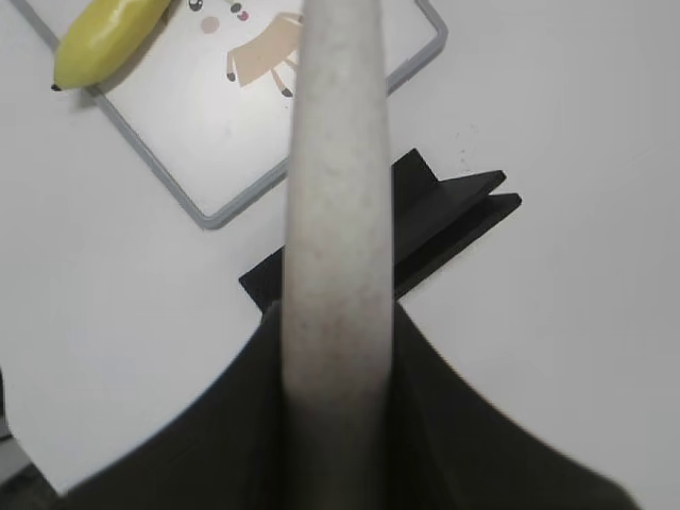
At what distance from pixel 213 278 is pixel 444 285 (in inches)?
6.50

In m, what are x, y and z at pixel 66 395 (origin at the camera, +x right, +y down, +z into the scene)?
(-0.189, 0.110, 0.361)

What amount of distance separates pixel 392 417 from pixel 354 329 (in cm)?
1.9

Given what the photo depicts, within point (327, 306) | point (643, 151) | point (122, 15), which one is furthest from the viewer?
point (643, 151)

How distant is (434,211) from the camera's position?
280mm

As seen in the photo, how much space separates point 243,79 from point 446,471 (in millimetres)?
330

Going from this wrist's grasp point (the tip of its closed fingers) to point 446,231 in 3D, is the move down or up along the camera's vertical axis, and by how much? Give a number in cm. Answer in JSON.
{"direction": "up", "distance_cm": 2.8}

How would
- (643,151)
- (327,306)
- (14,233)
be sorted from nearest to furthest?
(327,306), (14,233), (643,151)

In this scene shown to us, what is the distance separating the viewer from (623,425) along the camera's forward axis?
39.5 centimetres

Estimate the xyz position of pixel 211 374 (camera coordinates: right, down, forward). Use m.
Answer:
(-0.092, 0.098, 0.368)

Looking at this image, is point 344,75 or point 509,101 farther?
point 509,101

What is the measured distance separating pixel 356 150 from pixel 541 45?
34.2cm

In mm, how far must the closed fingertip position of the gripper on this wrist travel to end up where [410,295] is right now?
261

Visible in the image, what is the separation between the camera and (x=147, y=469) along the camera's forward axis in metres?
0.062

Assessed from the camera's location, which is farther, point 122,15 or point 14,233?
point 14,233

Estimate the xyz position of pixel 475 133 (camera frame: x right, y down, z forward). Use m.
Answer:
(0.095, -0.073, 0.373)

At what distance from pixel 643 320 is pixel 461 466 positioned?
15.43 inches

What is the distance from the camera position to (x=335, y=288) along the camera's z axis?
83 mm

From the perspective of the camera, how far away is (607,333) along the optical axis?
0.389m

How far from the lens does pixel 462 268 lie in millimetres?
378

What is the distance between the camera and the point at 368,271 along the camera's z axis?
0.275 ft

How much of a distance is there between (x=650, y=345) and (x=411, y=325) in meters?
0.367

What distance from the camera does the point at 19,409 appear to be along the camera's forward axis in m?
0.359

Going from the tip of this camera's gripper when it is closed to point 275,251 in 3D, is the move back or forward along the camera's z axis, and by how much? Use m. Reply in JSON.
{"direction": "forward", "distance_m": 0.246}

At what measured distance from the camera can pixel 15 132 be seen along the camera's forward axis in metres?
0.348

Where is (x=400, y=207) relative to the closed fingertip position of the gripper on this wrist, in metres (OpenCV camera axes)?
(0.041, -0.045, 0.239)

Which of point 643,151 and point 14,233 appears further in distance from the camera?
point 643,151
